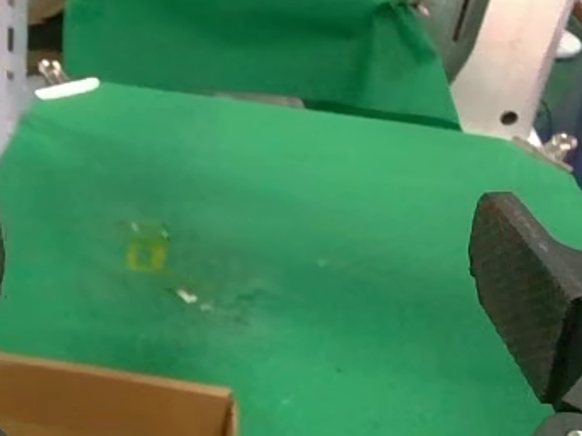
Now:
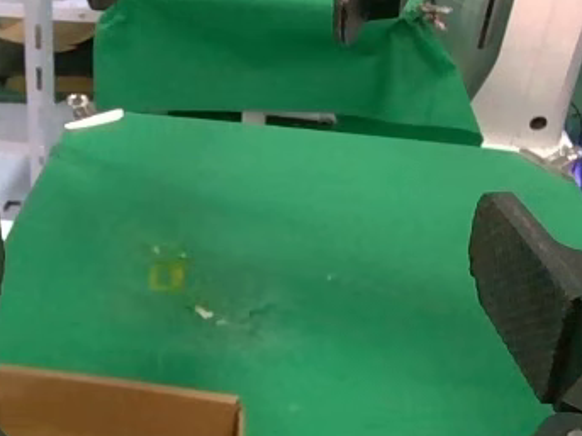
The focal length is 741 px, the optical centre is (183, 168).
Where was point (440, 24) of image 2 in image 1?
[423, 9]
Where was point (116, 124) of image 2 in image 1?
[91, 94]
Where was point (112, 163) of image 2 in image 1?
[87, 134]
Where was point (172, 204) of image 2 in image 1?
[151, 180]
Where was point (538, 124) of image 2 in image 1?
[509, 119]
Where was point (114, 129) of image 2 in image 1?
[89, 99]
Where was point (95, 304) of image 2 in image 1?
[68, 284]
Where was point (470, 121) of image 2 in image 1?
[449, 110]
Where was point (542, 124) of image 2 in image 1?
[512, 120]
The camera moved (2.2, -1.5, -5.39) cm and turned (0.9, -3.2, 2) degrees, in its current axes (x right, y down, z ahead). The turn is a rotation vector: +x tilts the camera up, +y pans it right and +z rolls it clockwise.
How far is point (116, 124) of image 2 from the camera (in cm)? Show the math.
Same point in image 1: (91, 94)
Lens distortion: small
Corrected for the turn = (91, 94) rotated by (-0.9, 3.2, -2) degrees = (131, 109)
Shift in x = 131 - 116 = 15 px
Pixels from centre = 131 - 183 = -52 px
Depth = (focal length * move right - pixels from centre * move ahead) / shift = (741 * 2.2 - (-52) * (-5.39)) / 15 = (1630.2 - 280.28) / 15 = 1349.92 / 15 = 90.0 cm
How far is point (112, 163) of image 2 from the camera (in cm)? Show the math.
Same point in image 1: (87, 134)
Lens distortion: small
Corrected for the turn = (87, 134) rotated by (-0.9, 3.2, -2) degrees = (128, 148)
Shift in x = 128 - 112 = 16 px
Pixels from centre = 128 - 183 = -55 px
Depth = (focal length * move right - pixels from centre * move ahead) / shift = (741 * 2.2 - (-55) * (-5.39)) / 16 = (1630.2 - 296.45) / 16 = 1333.75 / 16 = 83.4 cm
